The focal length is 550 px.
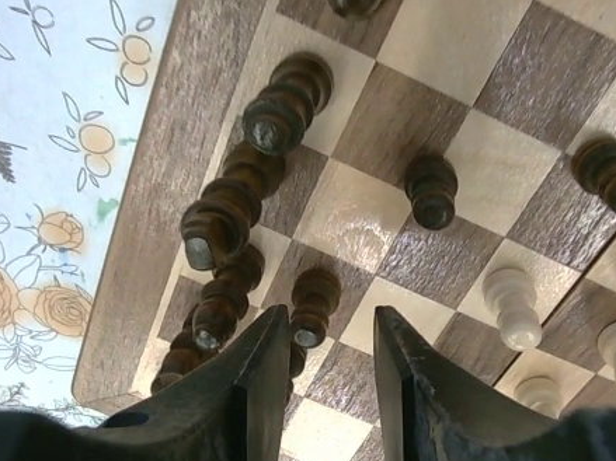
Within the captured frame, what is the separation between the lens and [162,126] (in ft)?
0.55

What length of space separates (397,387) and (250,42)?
0.10 metres

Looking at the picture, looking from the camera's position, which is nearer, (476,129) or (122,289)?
(476,129)

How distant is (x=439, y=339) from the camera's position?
0.19 meters

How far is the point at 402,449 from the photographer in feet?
0.31

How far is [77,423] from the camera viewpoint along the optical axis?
0.885 ft

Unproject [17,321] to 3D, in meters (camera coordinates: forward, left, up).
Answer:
(0.244, 0.127, -0.040)

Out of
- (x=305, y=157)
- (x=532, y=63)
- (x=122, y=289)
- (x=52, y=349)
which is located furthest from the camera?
(x=52, y=349)

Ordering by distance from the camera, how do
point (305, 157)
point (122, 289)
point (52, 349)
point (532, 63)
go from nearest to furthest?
point (532, 63) < point (305, 157) < point (122, 289) < point (52, 349)

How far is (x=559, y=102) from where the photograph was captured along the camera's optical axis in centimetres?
14.8

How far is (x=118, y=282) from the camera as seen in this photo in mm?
197

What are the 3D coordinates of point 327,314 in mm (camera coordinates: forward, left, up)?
(174, -6, -27)

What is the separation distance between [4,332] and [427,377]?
0.22 metres

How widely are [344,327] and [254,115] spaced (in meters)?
0.10

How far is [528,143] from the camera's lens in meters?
0.15

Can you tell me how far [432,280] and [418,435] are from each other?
10.3cm

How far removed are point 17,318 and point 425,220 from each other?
0.631 ft

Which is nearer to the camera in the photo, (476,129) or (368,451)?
(476,129)

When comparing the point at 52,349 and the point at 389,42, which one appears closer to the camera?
the point at 389,42

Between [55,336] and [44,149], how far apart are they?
0.09m

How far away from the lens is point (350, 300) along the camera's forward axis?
18.6 cm

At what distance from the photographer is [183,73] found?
0.526ft

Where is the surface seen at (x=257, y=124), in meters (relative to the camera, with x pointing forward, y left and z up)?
(0.114, 0.010, 0.022)
